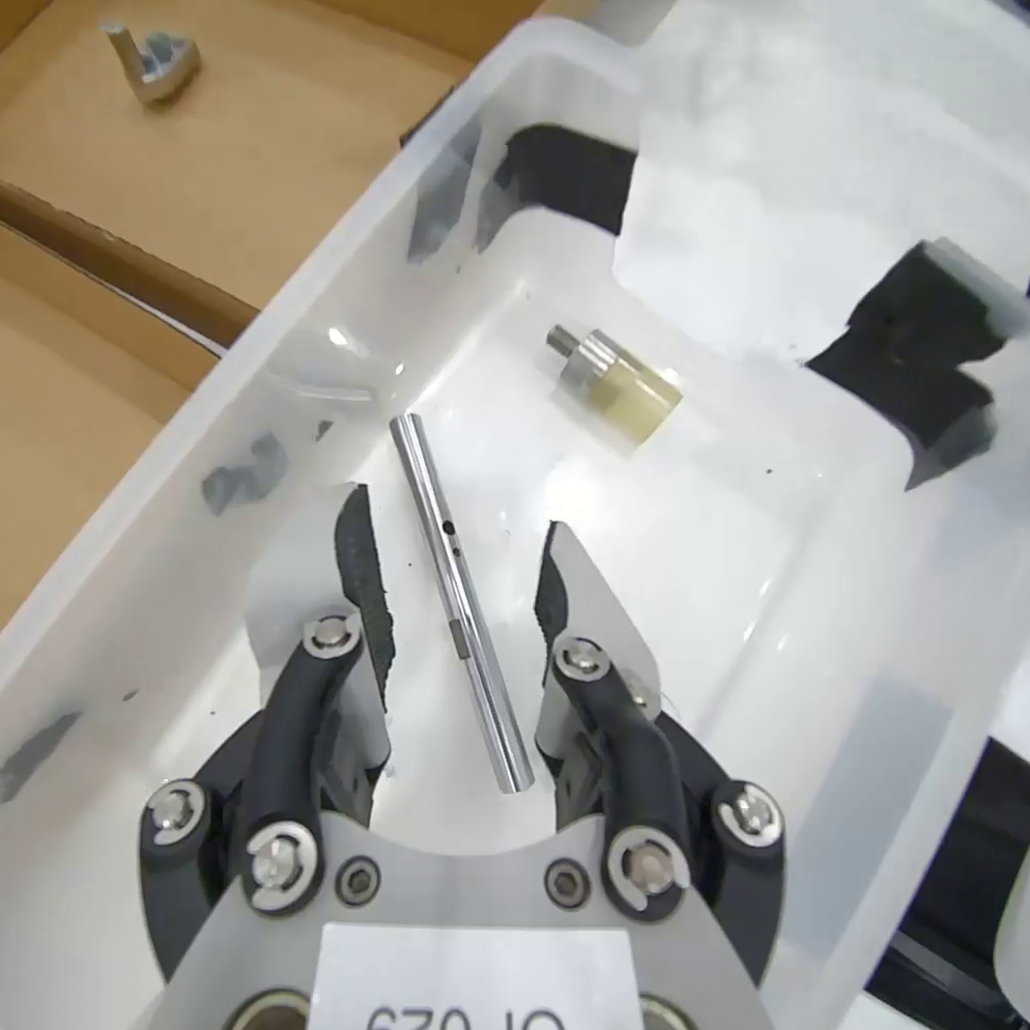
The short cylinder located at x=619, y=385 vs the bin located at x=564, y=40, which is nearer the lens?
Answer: The bin.
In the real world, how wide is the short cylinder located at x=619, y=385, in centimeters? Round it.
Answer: 3 cm.
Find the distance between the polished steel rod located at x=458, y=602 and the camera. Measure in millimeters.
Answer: 197 mm.
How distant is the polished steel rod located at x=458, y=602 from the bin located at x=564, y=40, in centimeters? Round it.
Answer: 19 cm.
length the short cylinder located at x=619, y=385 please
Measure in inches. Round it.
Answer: 2 in.
